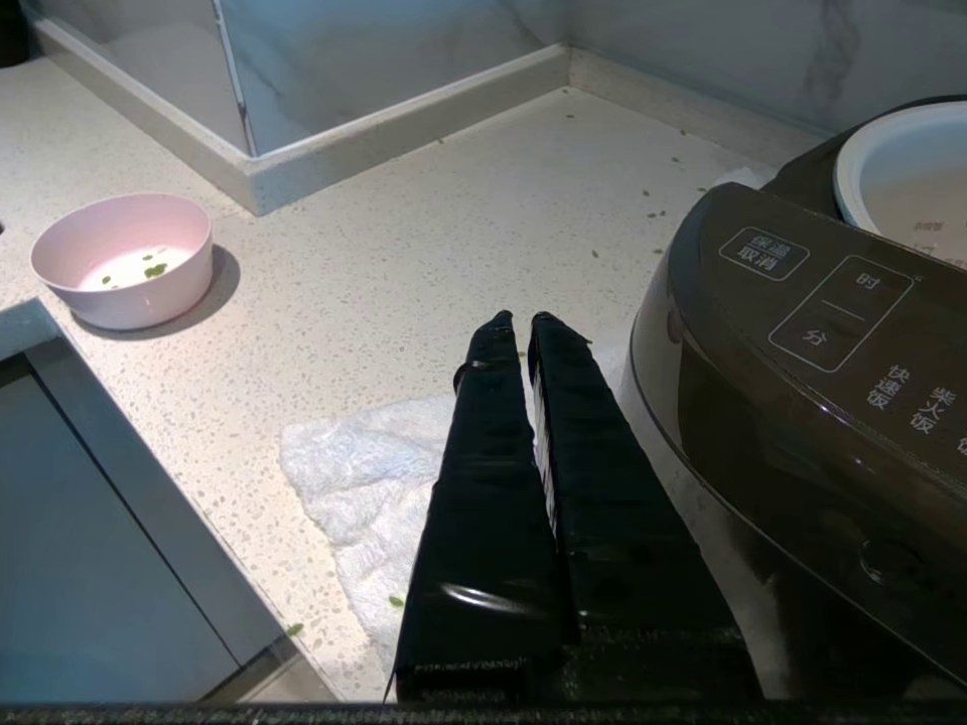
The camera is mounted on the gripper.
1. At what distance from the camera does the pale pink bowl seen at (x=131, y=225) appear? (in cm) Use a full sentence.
Measured from the camera, the pale pink bowl seen at (x=131, y=225) is 49.0cm away.
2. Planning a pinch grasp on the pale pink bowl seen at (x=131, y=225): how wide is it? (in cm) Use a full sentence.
The width across the pale pink bowl seen at (x=131, y=225) works out to 11.7cm.
